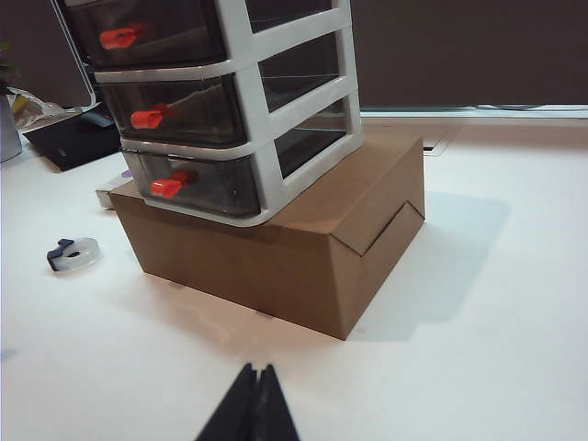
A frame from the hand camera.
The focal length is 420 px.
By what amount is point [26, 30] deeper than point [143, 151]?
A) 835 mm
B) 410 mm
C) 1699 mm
A
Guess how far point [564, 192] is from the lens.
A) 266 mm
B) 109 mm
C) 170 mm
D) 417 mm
D
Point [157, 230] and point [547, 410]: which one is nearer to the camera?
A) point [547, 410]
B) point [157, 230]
A
